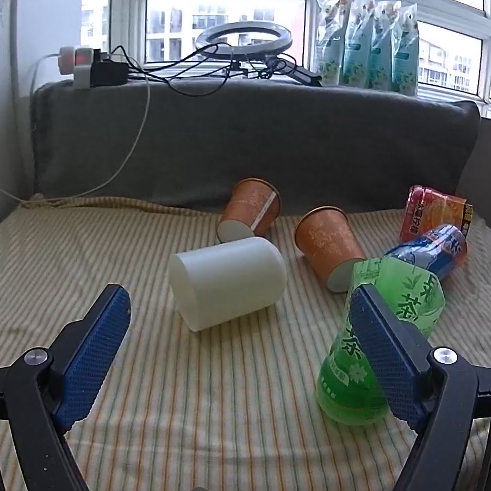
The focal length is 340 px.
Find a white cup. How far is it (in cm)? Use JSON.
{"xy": [221, 282], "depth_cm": 27.4}
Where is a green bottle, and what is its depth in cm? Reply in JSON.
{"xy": [350, 397], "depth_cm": 18.4}
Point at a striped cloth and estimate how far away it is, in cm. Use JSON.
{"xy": [218, 409], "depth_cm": 21.4}
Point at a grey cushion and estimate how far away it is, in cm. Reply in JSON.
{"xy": [350, 149], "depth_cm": 54.8}
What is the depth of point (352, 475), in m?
0.157
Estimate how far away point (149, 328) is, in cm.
29.1
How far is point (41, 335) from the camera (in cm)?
25.9
